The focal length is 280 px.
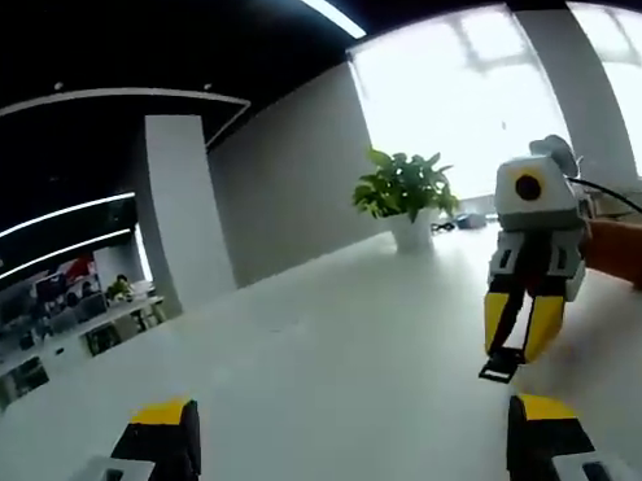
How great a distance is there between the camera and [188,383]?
30.7 centimetres

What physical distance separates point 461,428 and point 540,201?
0.627 ft

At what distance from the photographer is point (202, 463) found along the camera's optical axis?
15.1cm

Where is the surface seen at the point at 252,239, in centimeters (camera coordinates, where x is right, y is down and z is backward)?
(-86.3, -2.8, -338.8)

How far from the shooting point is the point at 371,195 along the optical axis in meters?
0.960

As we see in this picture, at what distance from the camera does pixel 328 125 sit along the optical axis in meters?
2.557

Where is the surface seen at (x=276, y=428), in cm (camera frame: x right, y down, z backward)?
(-4.1, 15.5, -18.9)

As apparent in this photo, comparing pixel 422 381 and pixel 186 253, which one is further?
pixel 186 253

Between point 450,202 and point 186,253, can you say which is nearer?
point 450,202

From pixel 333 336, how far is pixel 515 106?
232.8cm

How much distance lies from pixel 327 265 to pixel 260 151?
7.976ft

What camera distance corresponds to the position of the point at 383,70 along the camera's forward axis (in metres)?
2.220

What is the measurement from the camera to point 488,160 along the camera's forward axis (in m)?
1.863

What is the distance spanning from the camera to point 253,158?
3.142 meters

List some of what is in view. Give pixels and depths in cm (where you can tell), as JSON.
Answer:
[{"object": "desk", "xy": [335, 379], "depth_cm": 24.9}, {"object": "black cable", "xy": [640, 209]}, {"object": "green plant", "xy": [406, 189], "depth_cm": 83.1}, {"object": "white pot", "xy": [414, 231], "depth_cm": 86.8}, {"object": "bright window", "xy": [463, 92]}]

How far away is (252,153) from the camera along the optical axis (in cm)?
314.0

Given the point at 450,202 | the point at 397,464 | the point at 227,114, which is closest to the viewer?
the point at 397,464

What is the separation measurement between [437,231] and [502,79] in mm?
1670
